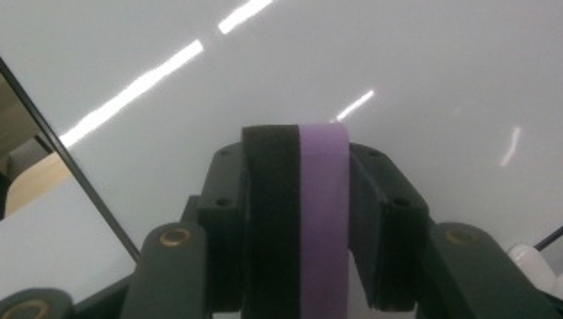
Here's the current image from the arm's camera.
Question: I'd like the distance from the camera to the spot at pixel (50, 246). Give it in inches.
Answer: 12.0 in

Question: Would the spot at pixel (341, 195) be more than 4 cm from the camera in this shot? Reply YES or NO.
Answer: YES

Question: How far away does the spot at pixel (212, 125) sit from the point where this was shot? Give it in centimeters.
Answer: 14.2 cm

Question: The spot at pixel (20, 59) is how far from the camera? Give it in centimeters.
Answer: 13.3 cm

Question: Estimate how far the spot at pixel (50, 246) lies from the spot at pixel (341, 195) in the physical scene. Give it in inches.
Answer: 11.7 in

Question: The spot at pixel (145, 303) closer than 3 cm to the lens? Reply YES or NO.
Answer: NO

